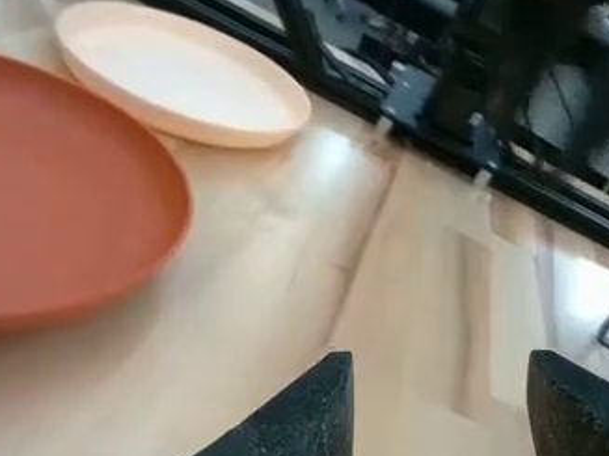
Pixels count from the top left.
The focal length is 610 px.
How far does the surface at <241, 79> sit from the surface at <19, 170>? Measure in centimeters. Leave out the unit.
26.3

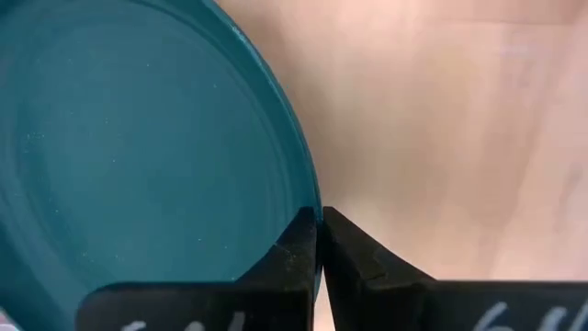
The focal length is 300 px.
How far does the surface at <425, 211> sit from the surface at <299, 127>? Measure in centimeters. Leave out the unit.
6.2

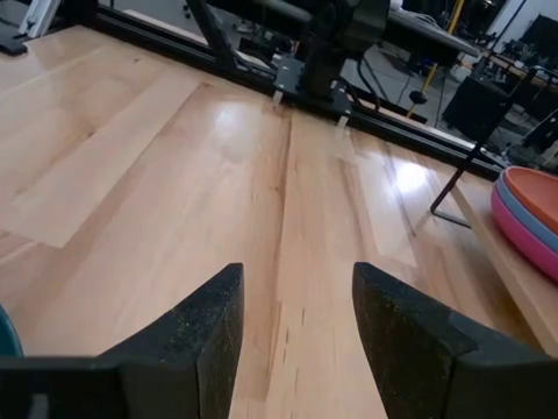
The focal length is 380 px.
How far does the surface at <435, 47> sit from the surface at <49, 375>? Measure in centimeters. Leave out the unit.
113.9

